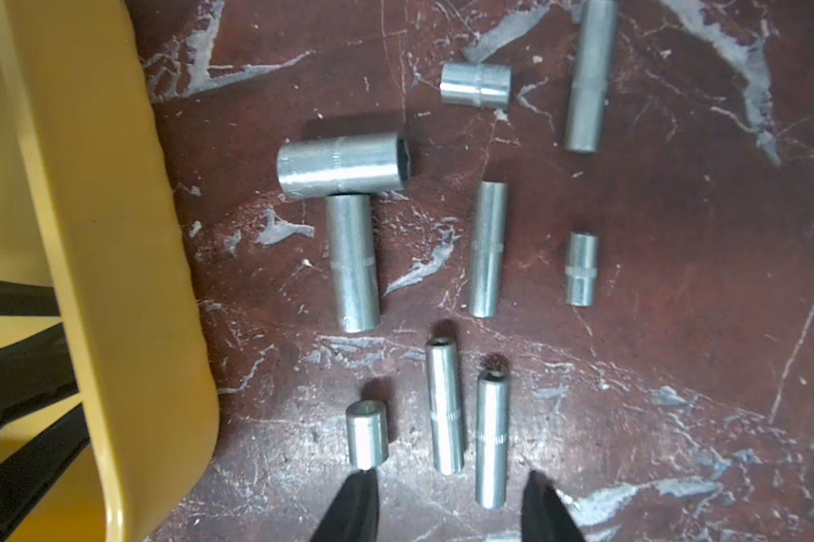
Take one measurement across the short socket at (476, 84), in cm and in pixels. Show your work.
Real size ≈ 2.4 cm
Endpoints: (440, 81), (510, 87)
Apparent size = √((510 - 440)² + (87 - 81)²) = 70 px
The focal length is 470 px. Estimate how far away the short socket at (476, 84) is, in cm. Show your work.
Distance = focal length × real size / apparent size = 470 × 2.4 / 70 = 16.1 cm
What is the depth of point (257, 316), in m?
0.199
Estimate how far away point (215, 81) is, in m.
0.193
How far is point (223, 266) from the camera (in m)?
0.200
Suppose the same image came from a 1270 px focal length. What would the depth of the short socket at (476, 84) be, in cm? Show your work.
Distance = focal length × real size / apparent size = 1270 × 2.4 / 70 = 43.5 cm
